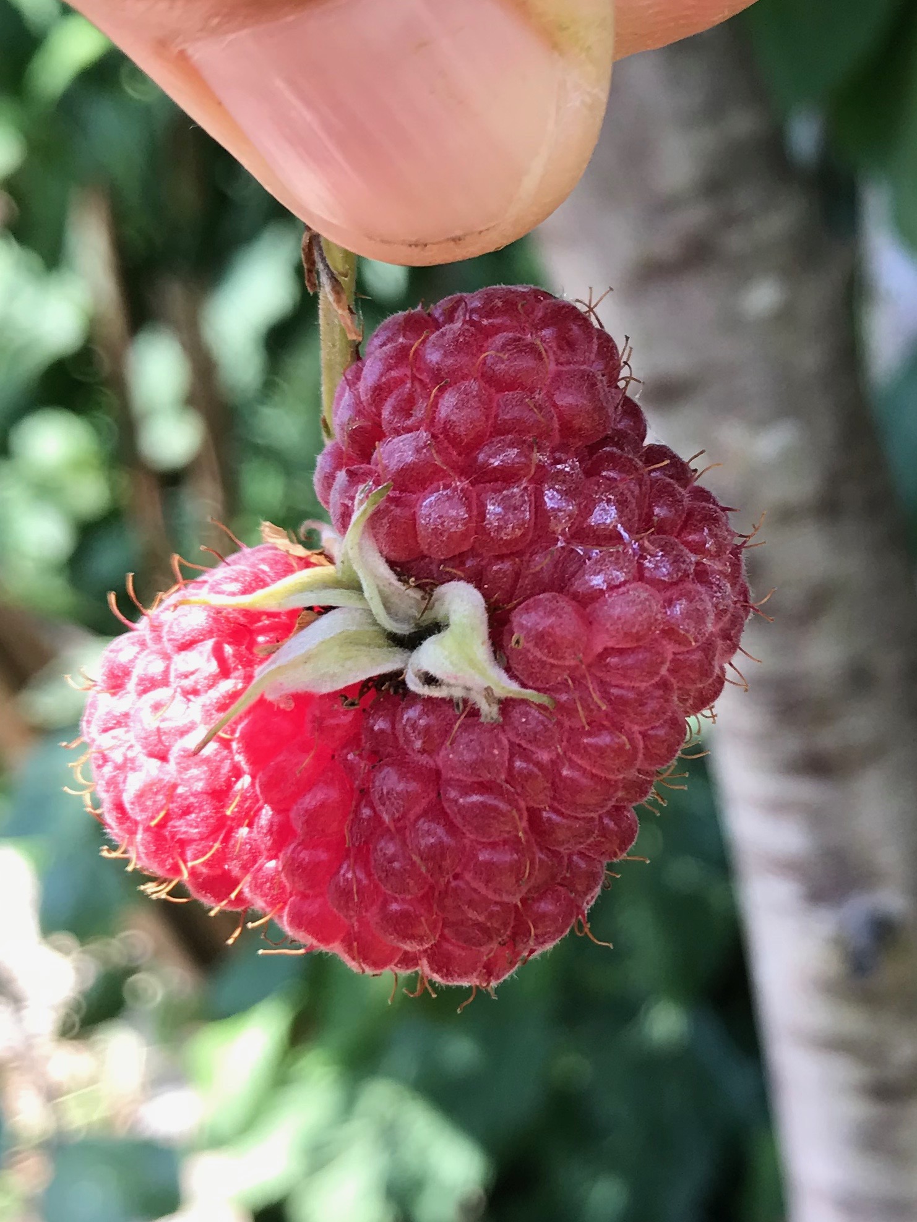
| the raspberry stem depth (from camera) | 6.4 cm. |
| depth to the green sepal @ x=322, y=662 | 6.0 cm. |
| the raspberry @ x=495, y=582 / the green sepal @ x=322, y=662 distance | 0.8 cm. |
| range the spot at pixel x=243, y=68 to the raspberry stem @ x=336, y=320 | 1.0 cm. |
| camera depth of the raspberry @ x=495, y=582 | 6.1 cm. |
